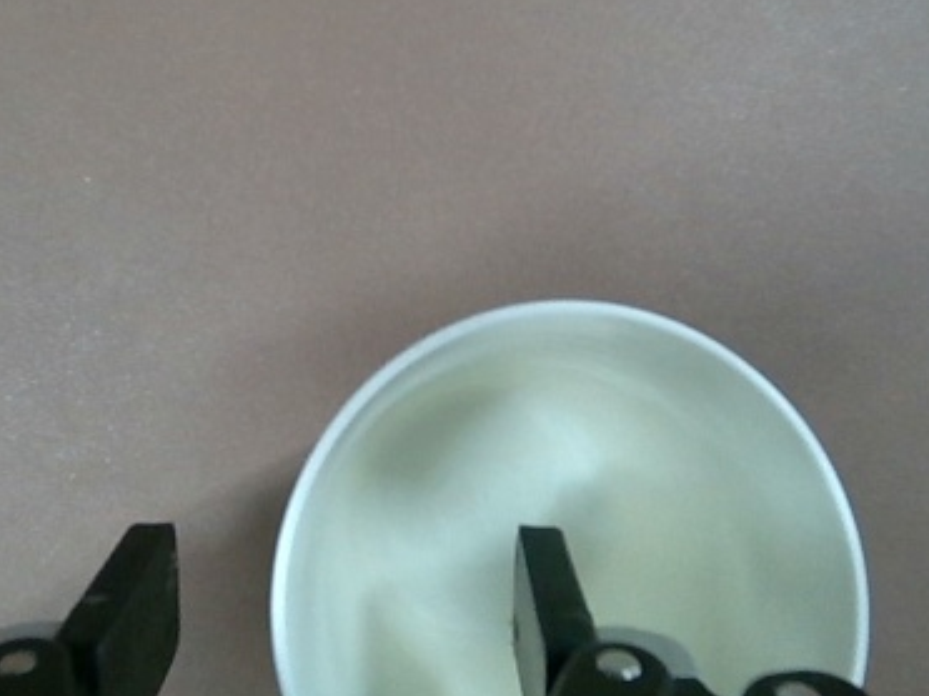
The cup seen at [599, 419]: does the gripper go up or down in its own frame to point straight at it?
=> Up.
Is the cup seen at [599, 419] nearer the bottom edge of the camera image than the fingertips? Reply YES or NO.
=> NO.
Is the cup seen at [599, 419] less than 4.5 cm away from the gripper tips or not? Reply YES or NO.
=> NO.
